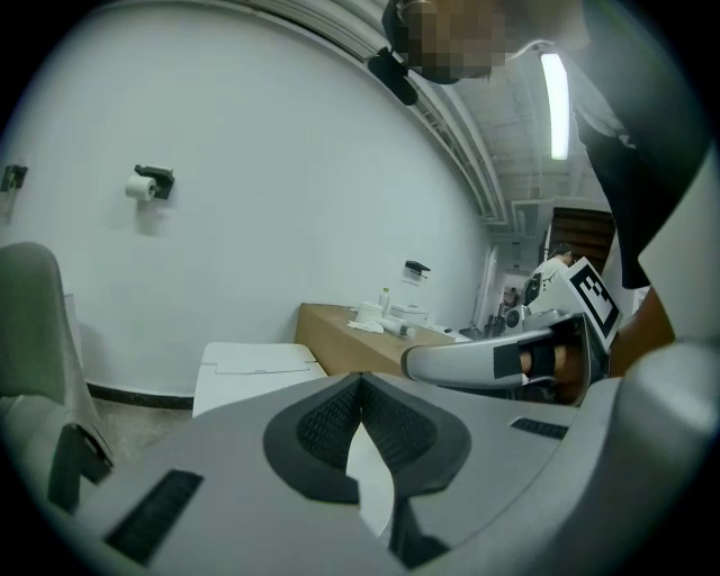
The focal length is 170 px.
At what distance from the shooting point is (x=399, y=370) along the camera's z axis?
368mm

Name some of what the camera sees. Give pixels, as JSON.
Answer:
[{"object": "paper roll holder", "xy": [145, 183]}]

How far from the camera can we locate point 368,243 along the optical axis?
1114 mm

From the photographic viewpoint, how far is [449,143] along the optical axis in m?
1.436

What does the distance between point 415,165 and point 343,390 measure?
1.777 meters

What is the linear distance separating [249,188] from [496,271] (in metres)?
4.949

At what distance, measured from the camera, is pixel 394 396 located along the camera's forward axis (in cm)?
7.7

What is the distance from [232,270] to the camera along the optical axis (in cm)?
66.0

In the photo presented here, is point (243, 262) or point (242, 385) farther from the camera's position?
point (243, 262)

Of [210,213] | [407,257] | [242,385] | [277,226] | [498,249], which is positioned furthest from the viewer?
[498,249]

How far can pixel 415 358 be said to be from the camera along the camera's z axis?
113mm

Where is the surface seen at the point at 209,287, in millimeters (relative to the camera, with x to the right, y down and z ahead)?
(-636, -7, 607)

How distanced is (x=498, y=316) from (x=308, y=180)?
5483 millimetres

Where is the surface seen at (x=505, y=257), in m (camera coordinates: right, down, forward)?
(4.091, -0.878, 3.731)

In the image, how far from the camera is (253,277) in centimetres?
72.5

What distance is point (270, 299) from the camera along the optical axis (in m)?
0.789

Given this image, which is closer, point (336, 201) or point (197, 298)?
point (197, 298)

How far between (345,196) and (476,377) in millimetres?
1066
